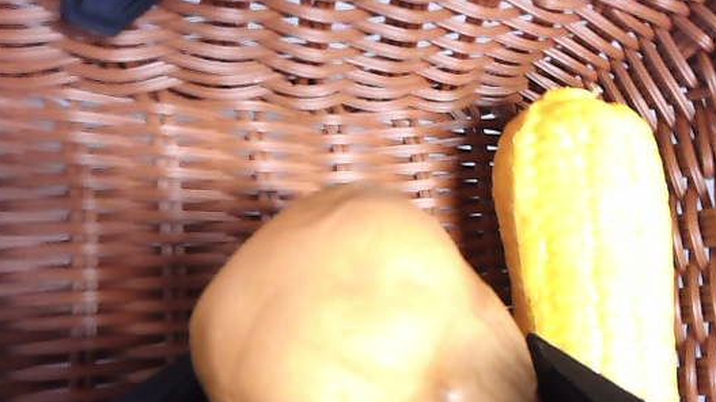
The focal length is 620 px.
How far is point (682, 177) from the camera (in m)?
0.20
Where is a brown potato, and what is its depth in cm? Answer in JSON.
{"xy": [371, 380], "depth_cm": 8.9}
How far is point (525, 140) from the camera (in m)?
0.18
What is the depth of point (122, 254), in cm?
15.7
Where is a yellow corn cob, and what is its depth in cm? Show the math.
Location: (595, 246)
Edge pixels: (508, 268), (672, 245)
Size in pixels = √((672 - 508)² + (268 - 245)²) = 166 px
Physical size ≈ 4.8 cm
Distance from the camera = focal length · physical size / size in pixels = 620 · 4.8 / 166 = 17.9 cm
